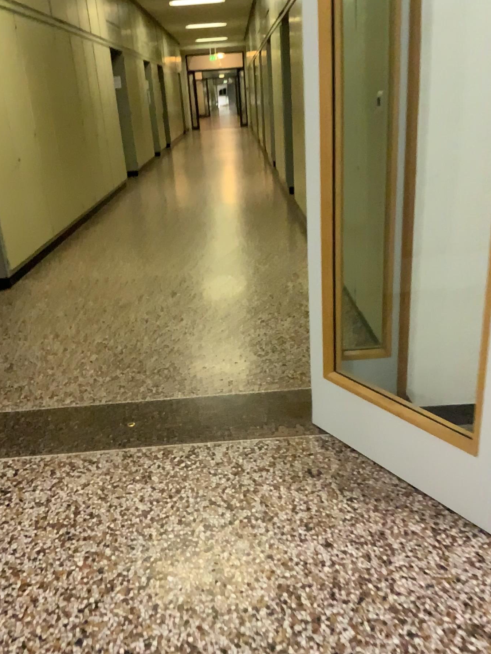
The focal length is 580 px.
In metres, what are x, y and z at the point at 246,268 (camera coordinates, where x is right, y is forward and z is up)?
(0.01, 4.89, 0.49)

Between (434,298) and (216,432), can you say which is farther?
(216,432)

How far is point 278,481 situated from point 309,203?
3.48 feet

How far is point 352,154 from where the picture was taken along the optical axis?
10.5ft

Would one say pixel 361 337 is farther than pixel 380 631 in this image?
Yes

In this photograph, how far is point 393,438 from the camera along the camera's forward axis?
215cm

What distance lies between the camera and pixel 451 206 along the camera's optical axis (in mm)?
2198

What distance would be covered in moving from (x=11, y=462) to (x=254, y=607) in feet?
4.23

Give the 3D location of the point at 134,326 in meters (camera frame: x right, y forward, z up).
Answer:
(-0.74, 3.87, 0.01)

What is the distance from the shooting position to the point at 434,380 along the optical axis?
2418 mm

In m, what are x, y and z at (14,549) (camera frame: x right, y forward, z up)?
(-0.78, 1.98, -0.75)

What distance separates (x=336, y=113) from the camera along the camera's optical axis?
2.23 metres

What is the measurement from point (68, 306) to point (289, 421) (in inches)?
91.8

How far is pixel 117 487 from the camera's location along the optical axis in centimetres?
226

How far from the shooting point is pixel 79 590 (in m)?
1.80

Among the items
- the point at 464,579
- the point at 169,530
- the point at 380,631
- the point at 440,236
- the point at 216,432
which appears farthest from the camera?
the point at 216,432

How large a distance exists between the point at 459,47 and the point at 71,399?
7.59ft

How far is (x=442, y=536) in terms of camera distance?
75.0 inches

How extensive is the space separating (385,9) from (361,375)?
1.75 m

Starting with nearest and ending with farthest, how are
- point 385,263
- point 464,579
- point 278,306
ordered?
point 464,579, point 385,263, point 278,306

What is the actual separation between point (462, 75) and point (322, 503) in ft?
5.19

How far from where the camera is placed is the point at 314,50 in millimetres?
1999

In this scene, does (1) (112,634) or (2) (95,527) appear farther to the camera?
(2) (95,527)
